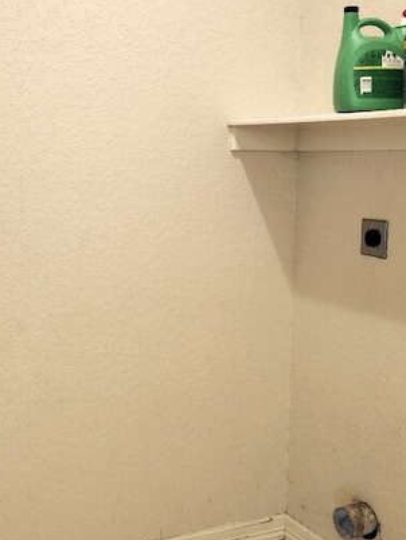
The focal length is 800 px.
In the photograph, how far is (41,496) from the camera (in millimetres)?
2070

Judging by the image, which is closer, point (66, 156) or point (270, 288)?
point (66, 156)

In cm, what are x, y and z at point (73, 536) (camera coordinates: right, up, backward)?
(-35, -71, -213)

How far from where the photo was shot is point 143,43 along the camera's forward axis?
2041 millimetres

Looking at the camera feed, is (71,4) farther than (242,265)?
No

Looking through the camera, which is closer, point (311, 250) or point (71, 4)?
point (71, 4)

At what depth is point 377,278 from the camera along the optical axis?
2.06m

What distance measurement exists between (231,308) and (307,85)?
2.20 feet

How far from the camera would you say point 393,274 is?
2.00 meters

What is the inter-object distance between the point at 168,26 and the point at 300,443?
1.25 metres

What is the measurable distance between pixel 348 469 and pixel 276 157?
0.89 metres

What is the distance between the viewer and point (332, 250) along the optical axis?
2215mm

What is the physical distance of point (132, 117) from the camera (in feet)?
6.74

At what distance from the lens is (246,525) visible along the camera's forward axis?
239cm

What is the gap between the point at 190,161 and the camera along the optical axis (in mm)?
2154

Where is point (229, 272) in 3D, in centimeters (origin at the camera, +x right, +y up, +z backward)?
(7, 0, -226)

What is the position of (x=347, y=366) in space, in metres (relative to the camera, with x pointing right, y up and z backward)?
(0.39, -0.26, -2.18)

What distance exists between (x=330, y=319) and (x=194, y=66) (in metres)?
0.79

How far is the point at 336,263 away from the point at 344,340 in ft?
0.69

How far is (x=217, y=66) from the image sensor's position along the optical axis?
85.0 inches

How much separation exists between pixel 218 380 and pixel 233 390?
0.20ft
